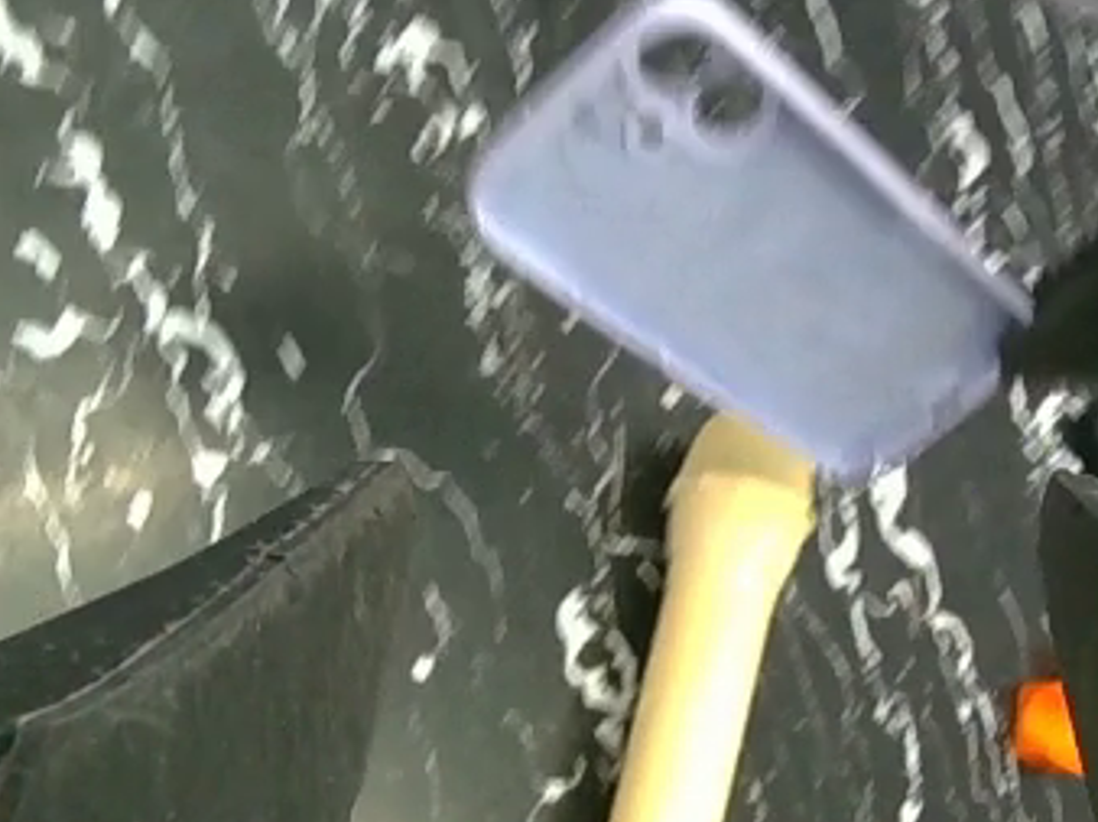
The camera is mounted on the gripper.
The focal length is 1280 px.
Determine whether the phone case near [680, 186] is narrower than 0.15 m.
Yes

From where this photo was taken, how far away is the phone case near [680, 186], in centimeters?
29.8

